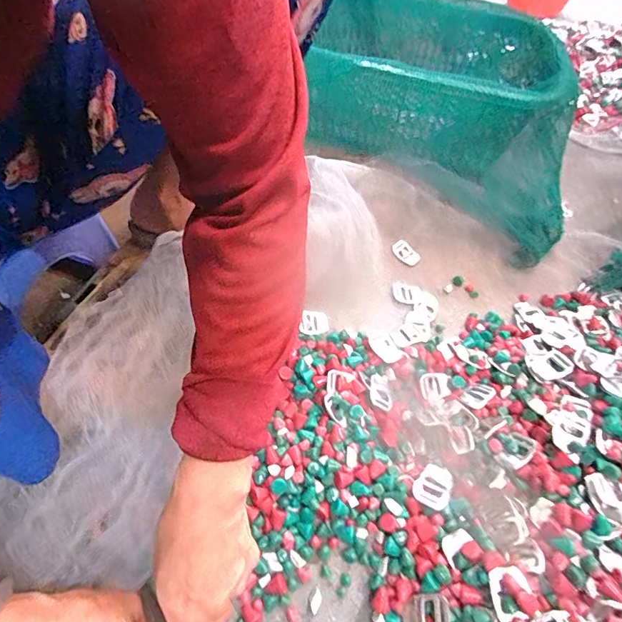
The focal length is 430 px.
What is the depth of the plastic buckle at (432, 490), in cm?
40.1
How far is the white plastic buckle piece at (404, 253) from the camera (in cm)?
61.1
